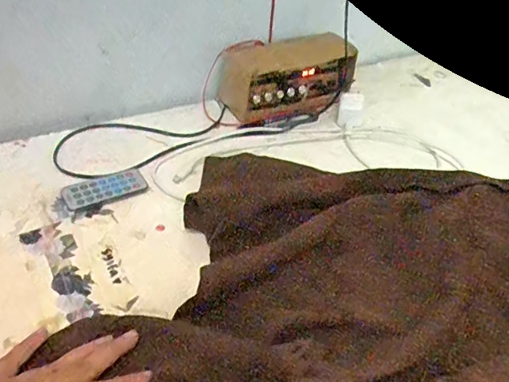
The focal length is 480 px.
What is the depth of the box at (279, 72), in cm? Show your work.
Edges: (217, 91), (355, 65)
True size across the line of sight ≈ 19.6 cm
Size in the image = √((355 − 217)² + (91 − 65)²) = 140 px
Distance from the camera = focal length × true size ÷ size in the image = 480 × 19.6 ÷ 140 = 67.2 cm
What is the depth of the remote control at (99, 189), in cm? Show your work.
Edges: (63, 200), (144, 178)
True size across the line of sight ≈ 9.1 cm
Size in the image = √((144 − 63)² + (200 − 178)²) = 84 px
Distance from the camera = focal length × true size ÷ size in the image = 480 × 9.1 ÷ 84 = 52.0 cm
